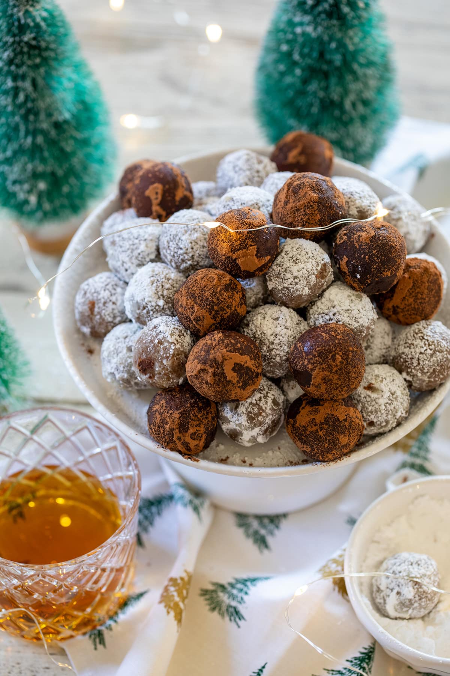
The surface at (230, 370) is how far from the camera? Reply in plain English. Along the camera's viewing axis, the surface at (230, 370) is 32.7 centimetres out.
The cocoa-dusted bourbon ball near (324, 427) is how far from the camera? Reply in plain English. Along the camera's viewing axis, the cocoa-dusted bourbon ball near (324, 427) is 33.5 centimetres out.
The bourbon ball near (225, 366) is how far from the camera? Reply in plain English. Along the camera's viewing axis, the bourbon ball near (225, 366) is 32.7 centimetres out.
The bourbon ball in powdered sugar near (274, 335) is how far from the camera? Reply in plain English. Along the camera's viewing axis, the bourbon ball in powdered sugar near (274, 335) is 34.5 centimetres out.
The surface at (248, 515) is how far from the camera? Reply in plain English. Along the camera's viewing axis, the surface at (248, 515) is 41.4 centimetres out.
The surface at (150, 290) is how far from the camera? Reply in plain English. Along the camera's viewing axis, the surface at (150, 290) is 35.4 centimetres out.
